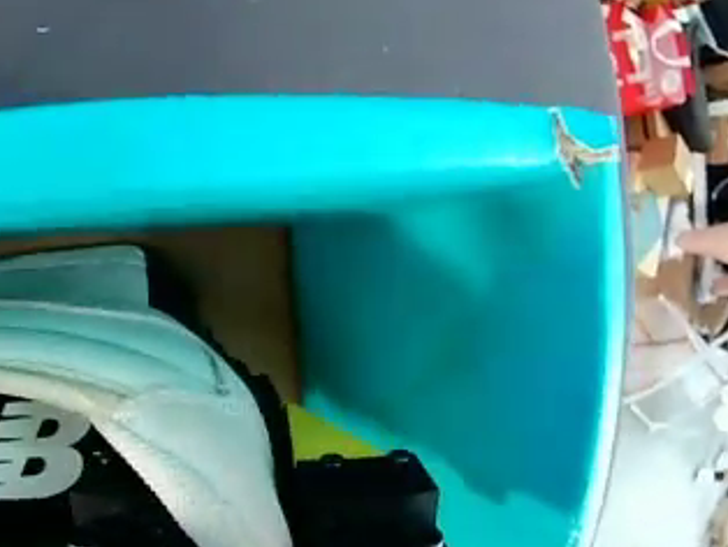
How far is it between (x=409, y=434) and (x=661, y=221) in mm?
1530

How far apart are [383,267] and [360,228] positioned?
0.54 inches

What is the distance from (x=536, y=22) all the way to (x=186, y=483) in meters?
0.278

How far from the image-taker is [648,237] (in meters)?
1.292

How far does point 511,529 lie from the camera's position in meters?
0.085

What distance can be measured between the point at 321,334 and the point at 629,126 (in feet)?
4.992

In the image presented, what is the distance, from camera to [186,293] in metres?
0.168

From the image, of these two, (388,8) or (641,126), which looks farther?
(641,126)

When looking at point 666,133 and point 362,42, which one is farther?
point 666,133

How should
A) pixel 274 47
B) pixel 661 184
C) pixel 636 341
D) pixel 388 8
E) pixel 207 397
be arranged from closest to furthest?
pixel 207 397 → pixel 274 47 → pixel 388 8 → pixel 661 184 → pixel 636 341

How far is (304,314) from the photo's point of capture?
0.590 feet

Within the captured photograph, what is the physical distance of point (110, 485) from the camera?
65mm

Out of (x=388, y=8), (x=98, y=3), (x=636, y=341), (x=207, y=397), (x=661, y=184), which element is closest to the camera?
(x=207, y=397)

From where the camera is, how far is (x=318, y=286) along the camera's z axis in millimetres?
162

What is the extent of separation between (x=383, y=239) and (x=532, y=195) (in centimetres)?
5.0

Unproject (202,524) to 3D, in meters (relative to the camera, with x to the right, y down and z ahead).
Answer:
(-0.022, 0.039, 0.064)

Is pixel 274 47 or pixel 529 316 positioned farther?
pixel 274 47

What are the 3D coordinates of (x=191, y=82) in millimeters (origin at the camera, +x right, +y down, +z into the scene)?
(-62, -71, 164)

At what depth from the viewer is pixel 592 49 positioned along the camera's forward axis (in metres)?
0.267

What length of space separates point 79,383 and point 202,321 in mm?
110

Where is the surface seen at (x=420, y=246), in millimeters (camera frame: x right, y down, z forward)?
(12, -5, 99)

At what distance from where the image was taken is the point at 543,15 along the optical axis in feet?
0.804

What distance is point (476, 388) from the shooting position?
91mm
